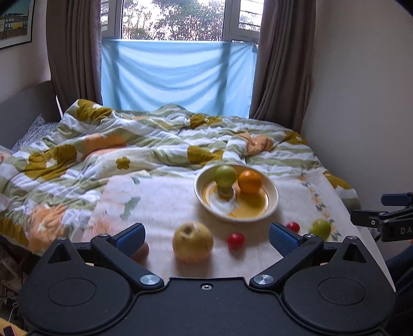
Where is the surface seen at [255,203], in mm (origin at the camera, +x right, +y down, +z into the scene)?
(110, 52, 428)

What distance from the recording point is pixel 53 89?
1.065m

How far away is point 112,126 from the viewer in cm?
88.7

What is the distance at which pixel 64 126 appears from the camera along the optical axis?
859 millimetres

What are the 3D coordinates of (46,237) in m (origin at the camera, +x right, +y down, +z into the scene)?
(-0.577, 0.202, 0.487)

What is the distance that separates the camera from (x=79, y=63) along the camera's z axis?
0.998 metres

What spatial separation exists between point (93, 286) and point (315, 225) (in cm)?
39.8

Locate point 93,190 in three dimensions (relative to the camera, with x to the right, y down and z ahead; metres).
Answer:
(-0.457, 0.040, 0.679)

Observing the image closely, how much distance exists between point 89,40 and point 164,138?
101.3cm

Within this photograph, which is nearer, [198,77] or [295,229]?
[295,229]

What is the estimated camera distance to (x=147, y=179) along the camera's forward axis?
0.476 m

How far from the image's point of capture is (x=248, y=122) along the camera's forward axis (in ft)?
4.269

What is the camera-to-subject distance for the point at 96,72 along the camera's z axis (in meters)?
1.103

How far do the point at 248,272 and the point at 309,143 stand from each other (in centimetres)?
127.9

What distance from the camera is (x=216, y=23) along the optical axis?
113.1 cm

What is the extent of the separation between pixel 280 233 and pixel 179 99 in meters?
1.557

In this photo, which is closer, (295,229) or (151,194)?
(295,229)

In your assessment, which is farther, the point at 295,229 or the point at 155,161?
the point at 155,161

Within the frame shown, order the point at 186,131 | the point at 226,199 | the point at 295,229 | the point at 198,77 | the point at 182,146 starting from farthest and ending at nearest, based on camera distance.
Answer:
the point at 198,77, the point at 186,131, the point at 182,146, the point at 226,199, the point at 295,229

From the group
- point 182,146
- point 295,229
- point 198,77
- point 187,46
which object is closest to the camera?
point 295,229

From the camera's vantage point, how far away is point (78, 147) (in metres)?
0.808

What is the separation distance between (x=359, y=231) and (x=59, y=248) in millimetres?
559

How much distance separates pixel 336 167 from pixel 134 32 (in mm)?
1756
